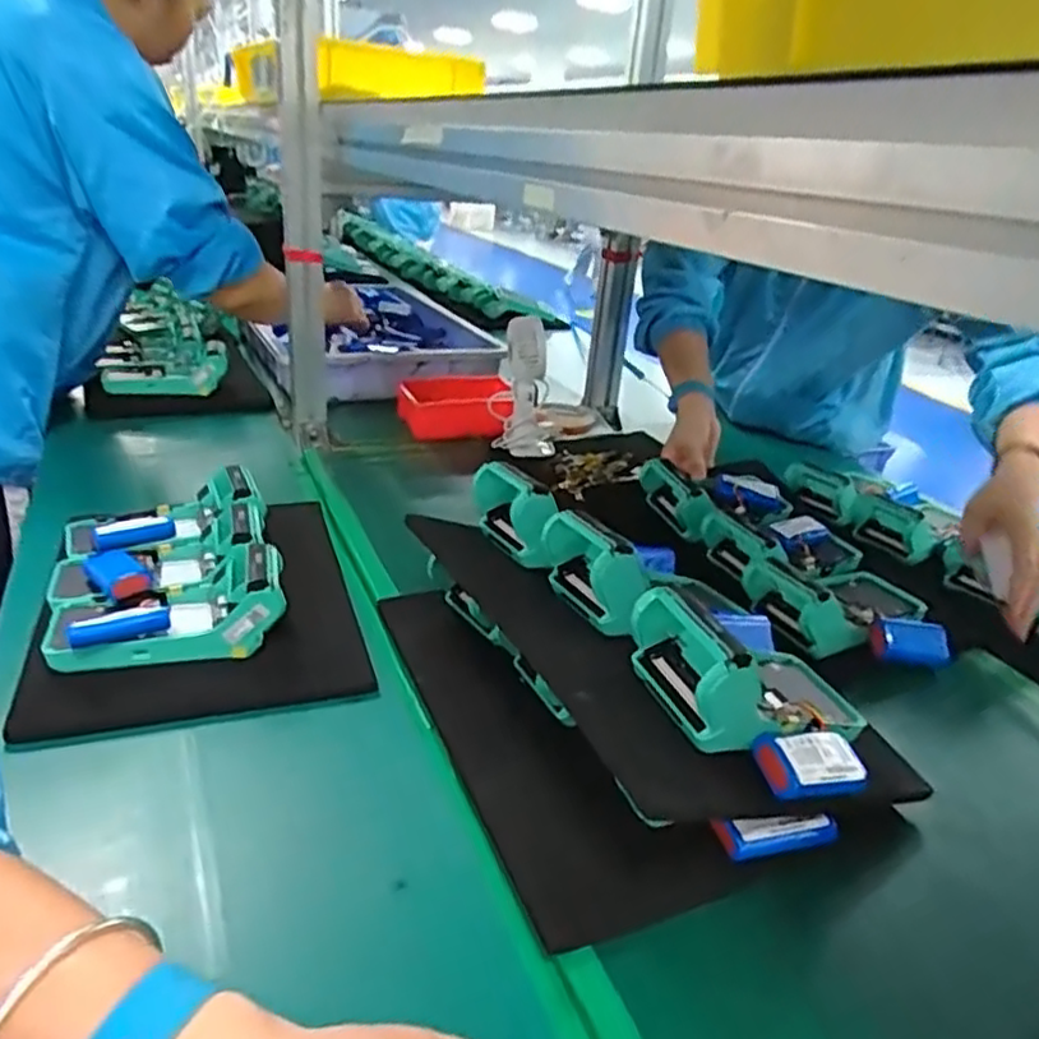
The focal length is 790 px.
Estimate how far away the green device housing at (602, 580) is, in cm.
54.0
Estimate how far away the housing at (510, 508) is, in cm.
62.6
